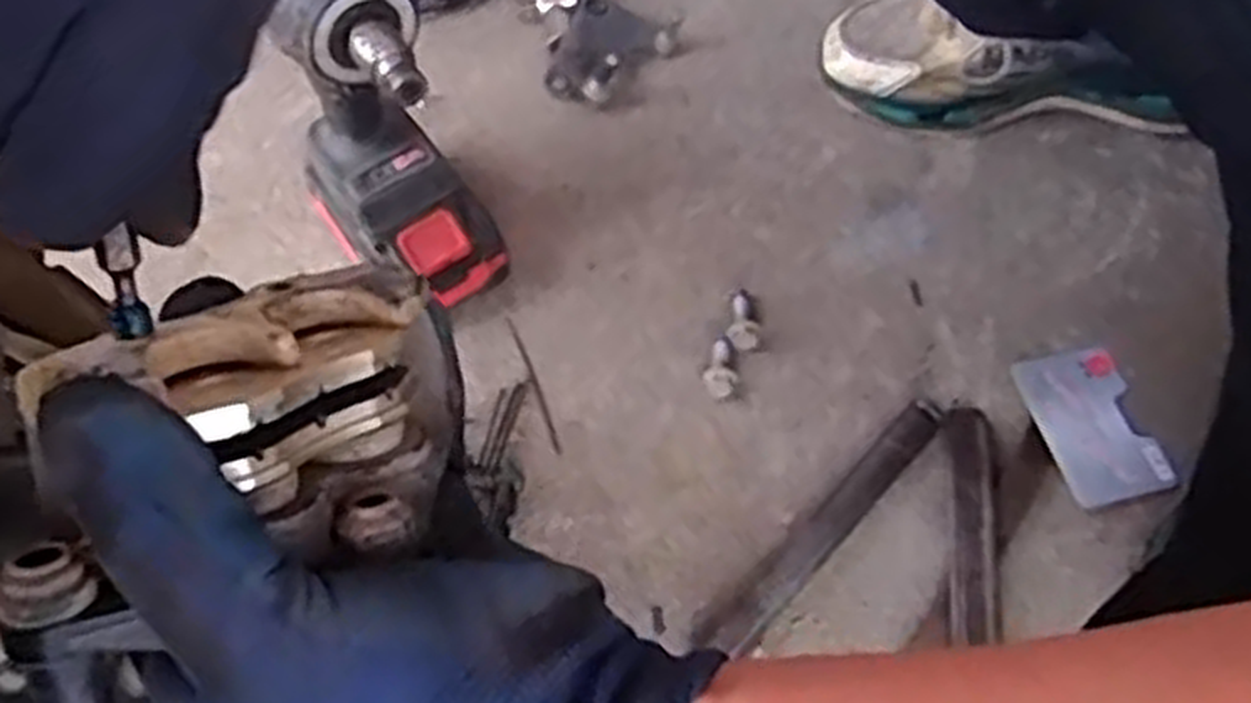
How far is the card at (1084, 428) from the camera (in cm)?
63.6
